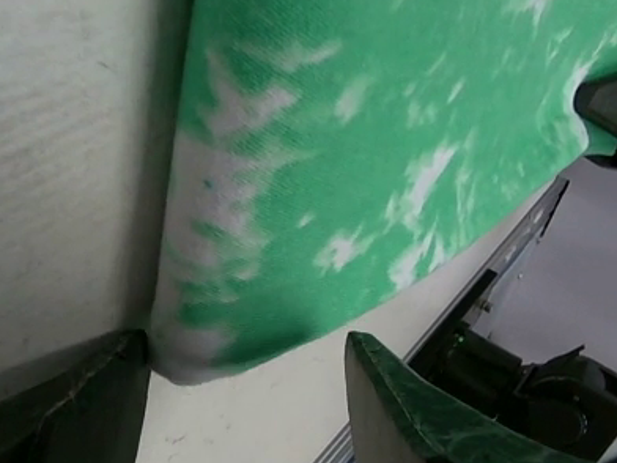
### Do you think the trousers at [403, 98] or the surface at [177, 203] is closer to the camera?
the surface at [177, 203]

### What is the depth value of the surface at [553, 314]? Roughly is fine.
81 cm

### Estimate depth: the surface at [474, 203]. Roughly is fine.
23 cm

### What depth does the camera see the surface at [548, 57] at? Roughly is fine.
23 cm

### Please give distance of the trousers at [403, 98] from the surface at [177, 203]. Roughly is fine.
6 cm

